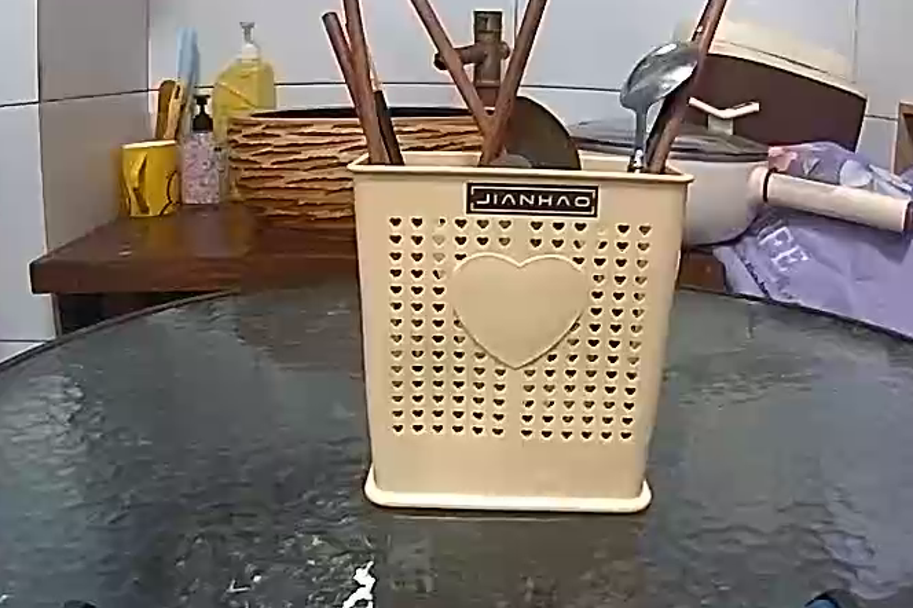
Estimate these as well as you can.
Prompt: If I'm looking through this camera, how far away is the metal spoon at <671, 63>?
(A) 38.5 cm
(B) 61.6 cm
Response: (A)

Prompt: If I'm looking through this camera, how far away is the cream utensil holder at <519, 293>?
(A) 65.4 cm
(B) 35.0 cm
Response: (B)

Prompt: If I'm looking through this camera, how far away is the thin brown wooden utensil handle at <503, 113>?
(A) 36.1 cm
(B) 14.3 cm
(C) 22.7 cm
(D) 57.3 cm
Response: (A)

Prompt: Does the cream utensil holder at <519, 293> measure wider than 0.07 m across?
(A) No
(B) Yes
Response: (B)

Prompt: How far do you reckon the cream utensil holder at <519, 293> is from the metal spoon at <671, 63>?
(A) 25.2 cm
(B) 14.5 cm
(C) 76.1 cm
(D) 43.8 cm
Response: (B)

